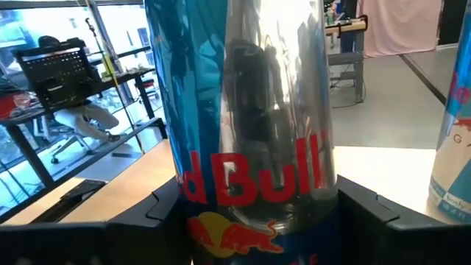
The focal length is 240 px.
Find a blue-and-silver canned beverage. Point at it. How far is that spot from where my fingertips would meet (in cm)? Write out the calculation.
Where the fingertips would meet: at (263, 172), depth: about 10.9 cm
Blue-and-silver canned beverage: at (239, 48), depth: about 5.7 cm
Ahead = object depth - fingertip depth = 5.7 - 10.9 = -5.2 cm
Right of the fingertips: about -1.1 cm
Down from the fingertips: about -3.9 cm
Straight-line distance = sqrt(ahead^2 + right^2 + down^2) = sqrt((-5.2)^2 + (-1.1)^2 + (-3.9)^2) = 6.6 cm
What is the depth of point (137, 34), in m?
3.858
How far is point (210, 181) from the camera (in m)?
0.063
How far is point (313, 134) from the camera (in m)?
0.064
